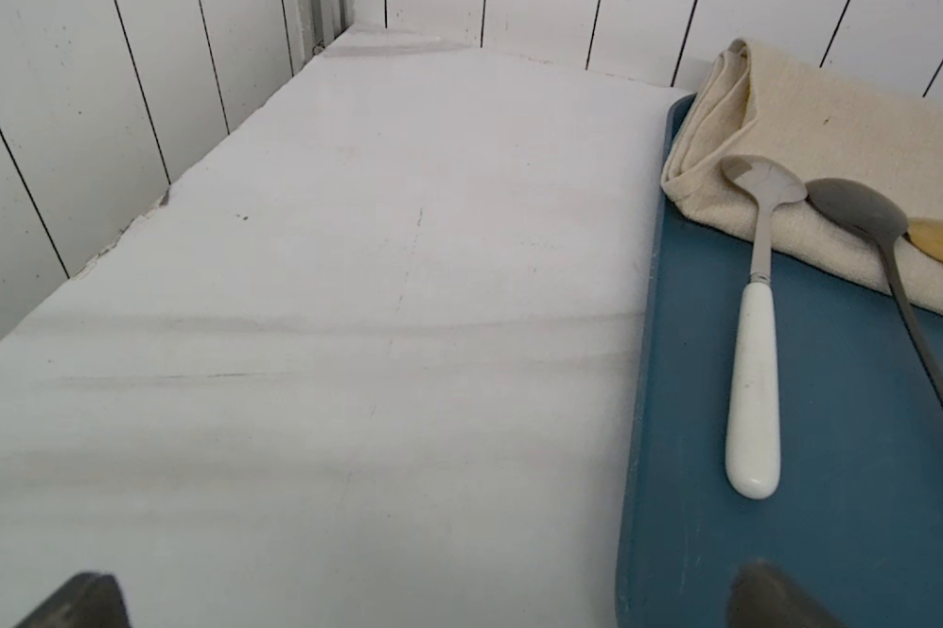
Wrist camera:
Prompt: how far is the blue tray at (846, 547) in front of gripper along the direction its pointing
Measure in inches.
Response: Around 2.7 in forward.

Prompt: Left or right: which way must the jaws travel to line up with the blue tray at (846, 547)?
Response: Pretty sure it's right.

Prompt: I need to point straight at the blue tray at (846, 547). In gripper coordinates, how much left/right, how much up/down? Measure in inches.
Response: Shift 5.3 in right and 3.1 in down.

